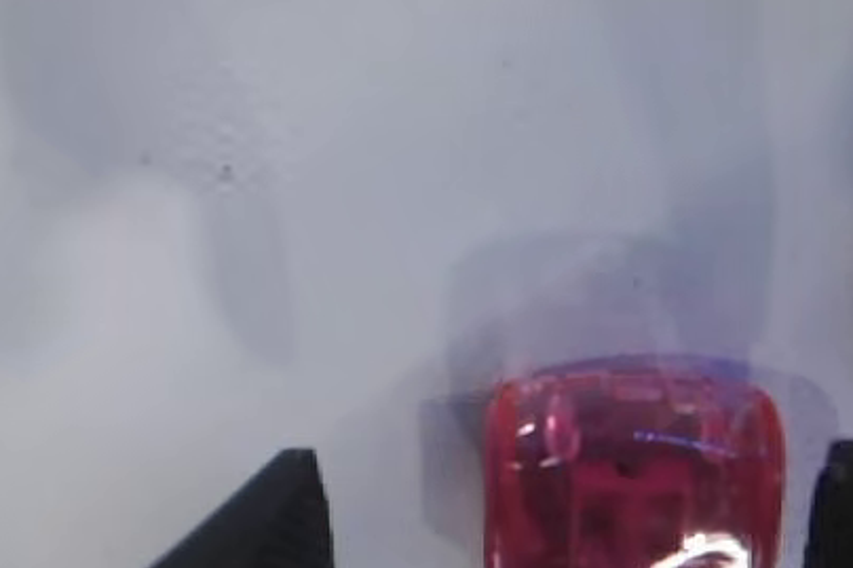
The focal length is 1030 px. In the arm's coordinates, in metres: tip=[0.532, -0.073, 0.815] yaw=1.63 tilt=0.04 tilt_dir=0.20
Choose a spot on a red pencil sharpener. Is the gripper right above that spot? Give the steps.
Red pencil sharpener: at (636, 520)
Spot straight below the gripper: (563, 451)
Error right in the picture ~ 0.009 m
Error up in the picture ~ -0.008 m
Picture right, in the arm's axes = (cos(yaw), sin(yaw)) = (cos(1.63), sin(1.63)) = (-0.059, 0.998)
Picture up, in the arm's axes = (-sin(yaw), cos(yaw)) = (-0.998, -0.059)
Move = error right * picture right + error up * picture up = 0.009 * (-0.059, 0.998) + (-0.008) * (-0.998, -0.059) = (0.007, 0.009) m
Goal = tip + move = (0.532, -0.073) + (0.007, 0.009) = (0.539, -0.064) m
Length of the move = sqrt(0.007**2 + 0.009**2) = 0.011 m
Lined up (within 0.02 m)? 0.011 < 0.02, so yes
